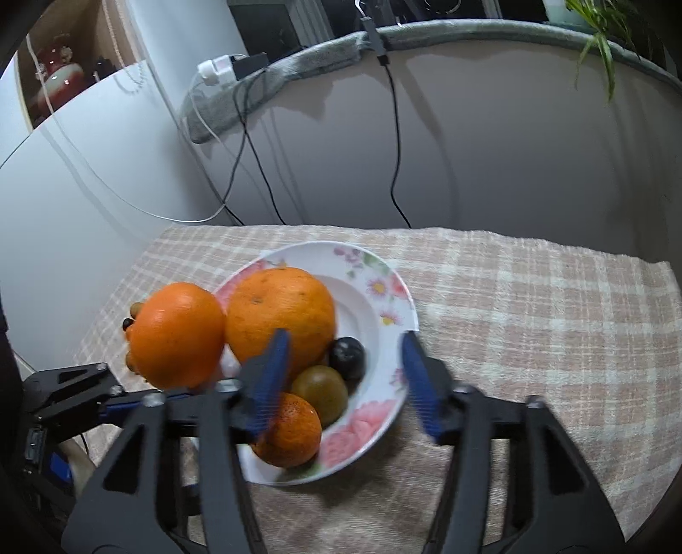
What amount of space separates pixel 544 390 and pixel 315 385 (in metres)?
0.135

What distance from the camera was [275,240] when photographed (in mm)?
298

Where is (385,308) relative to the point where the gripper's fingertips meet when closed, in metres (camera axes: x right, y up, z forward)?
(0.025, 0.013, 0.030)

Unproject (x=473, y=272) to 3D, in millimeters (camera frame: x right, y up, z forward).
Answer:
(101, -2, 186)

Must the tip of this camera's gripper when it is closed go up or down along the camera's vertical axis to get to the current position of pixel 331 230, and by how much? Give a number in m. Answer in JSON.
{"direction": "up", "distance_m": 0.078}

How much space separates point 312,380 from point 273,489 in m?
0.083

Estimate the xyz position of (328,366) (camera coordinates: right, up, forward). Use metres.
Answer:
(-0.008, -0.055, 0.143)

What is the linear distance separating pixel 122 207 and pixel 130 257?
10.5 centimetres

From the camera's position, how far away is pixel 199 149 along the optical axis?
49.4cm

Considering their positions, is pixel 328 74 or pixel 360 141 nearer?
pixel 328 74

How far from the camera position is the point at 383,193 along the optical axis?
0.403m

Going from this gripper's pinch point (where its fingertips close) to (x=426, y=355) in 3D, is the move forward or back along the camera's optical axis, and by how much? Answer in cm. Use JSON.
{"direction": "back", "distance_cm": 3.1}

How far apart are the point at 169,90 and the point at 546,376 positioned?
75.3cm

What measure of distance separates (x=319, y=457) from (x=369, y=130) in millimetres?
366

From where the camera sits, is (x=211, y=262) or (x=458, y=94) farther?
(x=211, y=262)

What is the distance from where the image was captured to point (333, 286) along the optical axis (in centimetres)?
19.6

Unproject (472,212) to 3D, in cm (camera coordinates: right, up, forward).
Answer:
(19.4, 8.6, 35.4)

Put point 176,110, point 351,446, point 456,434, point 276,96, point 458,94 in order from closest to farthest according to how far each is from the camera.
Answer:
1. point 456,434
2. point 351,446
3. point 458,94
4. point 276,96
5. point 176,110

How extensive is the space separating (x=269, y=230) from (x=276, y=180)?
20.5cm

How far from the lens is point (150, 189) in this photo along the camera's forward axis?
0.435 m

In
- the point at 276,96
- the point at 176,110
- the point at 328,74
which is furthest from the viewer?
the point at 176,110

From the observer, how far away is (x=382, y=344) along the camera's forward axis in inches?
5.77

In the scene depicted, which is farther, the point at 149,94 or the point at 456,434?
the point at 149,94

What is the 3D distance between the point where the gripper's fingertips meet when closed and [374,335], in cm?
3.2

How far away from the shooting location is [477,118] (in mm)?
249

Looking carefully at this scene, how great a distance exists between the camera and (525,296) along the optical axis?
0.156 metres

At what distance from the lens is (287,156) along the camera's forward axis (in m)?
0.425
